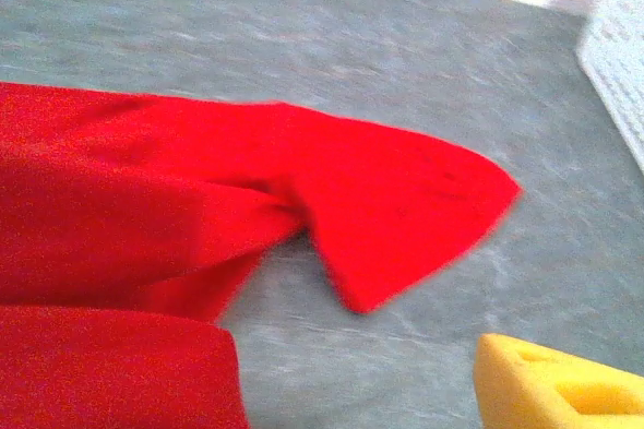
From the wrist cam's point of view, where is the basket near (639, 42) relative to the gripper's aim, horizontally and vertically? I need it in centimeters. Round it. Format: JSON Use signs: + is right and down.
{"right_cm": 22, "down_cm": -4}
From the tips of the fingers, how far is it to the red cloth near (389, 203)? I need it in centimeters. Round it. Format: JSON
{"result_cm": 19}
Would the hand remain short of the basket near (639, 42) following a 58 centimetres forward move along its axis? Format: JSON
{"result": false}
